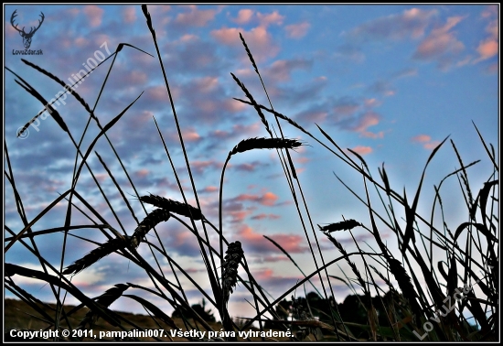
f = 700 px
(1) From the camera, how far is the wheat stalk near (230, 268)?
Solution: about 87.3cm
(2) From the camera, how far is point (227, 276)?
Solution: about 85.9cm
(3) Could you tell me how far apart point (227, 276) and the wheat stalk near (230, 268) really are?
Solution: about 1.7cm
